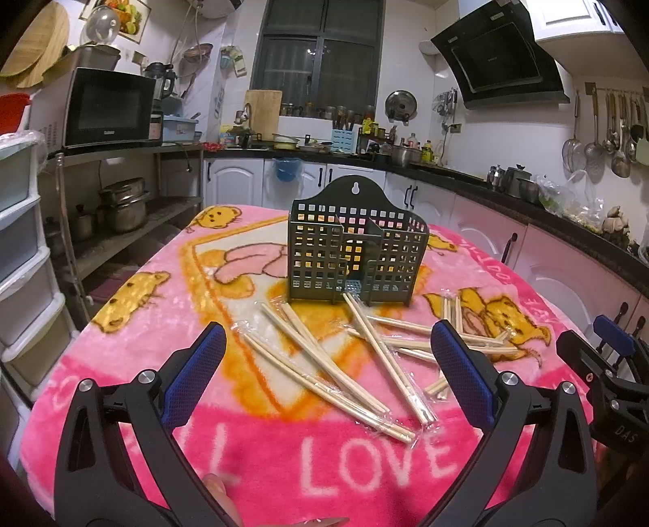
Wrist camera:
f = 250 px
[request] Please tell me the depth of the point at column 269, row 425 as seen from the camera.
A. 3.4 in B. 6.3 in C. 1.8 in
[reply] B
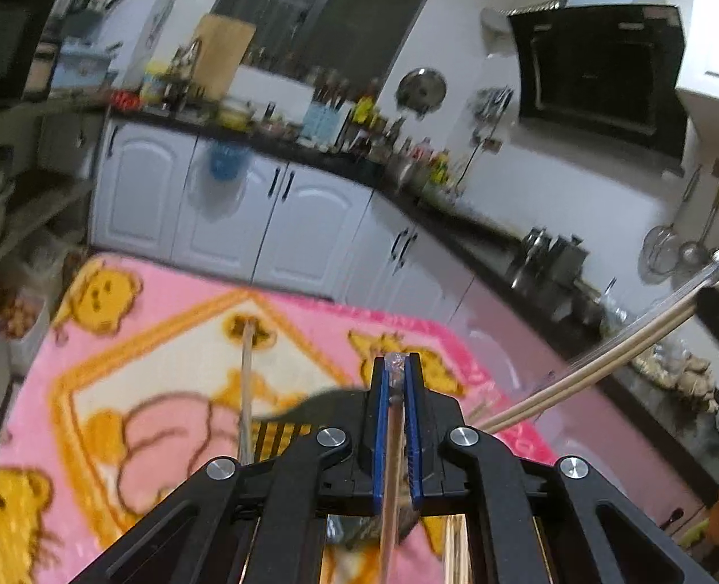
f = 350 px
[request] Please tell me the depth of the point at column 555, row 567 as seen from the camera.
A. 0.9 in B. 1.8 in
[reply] B
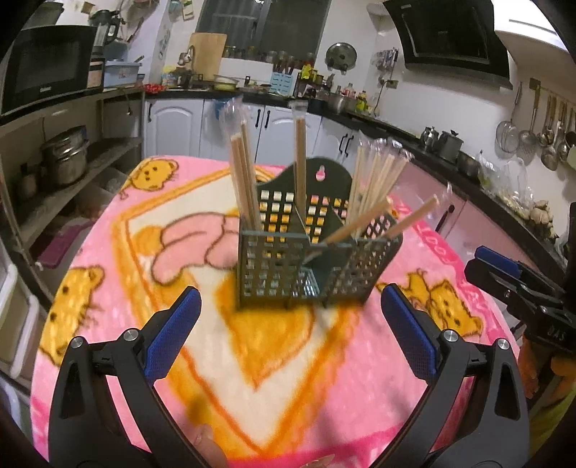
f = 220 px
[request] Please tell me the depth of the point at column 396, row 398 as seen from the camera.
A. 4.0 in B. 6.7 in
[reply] B
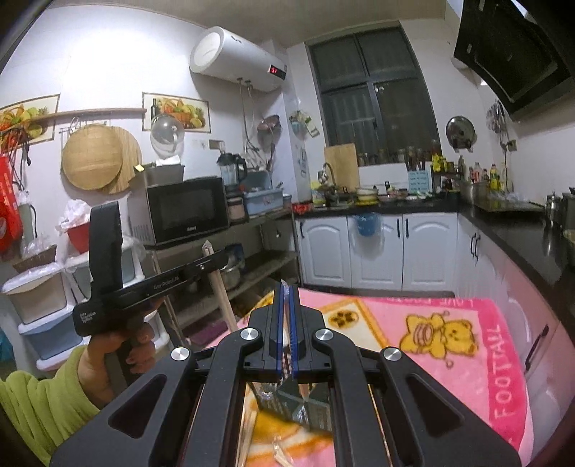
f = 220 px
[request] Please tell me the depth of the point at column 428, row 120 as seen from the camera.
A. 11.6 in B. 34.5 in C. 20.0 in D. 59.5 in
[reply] D
